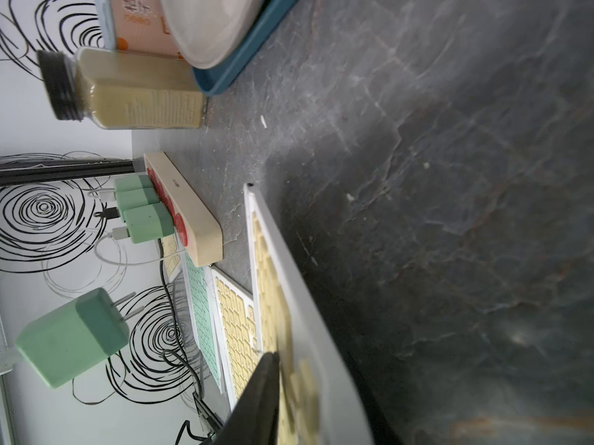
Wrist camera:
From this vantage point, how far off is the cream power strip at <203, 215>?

Roughly 28.1 centimeters.

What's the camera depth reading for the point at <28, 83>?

Roughly 54.9 centimeters.

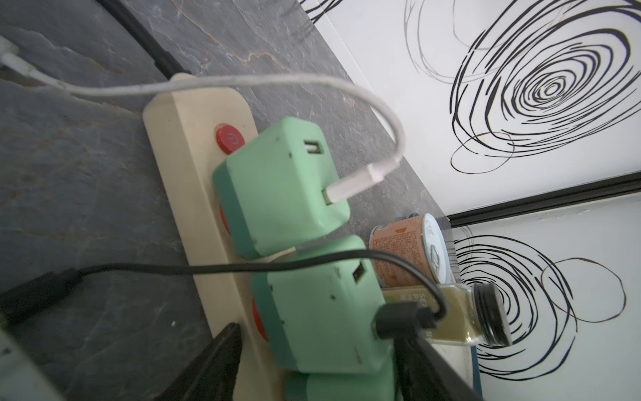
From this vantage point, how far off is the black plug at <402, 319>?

Roughly 7.2 centimeters.

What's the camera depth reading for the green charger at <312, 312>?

Roughly 7.6 centimeters.

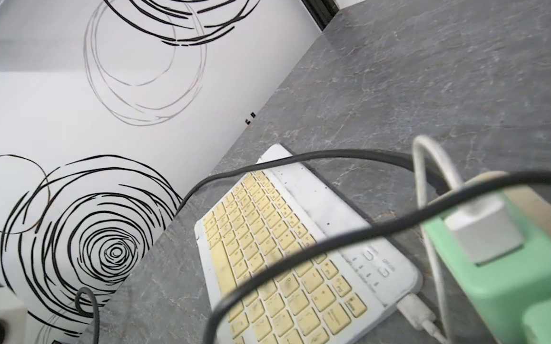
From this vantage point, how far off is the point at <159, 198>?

Roughly 53.4 centimeters.

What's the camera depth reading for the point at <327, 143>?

Roughly 35.2 centimeters.

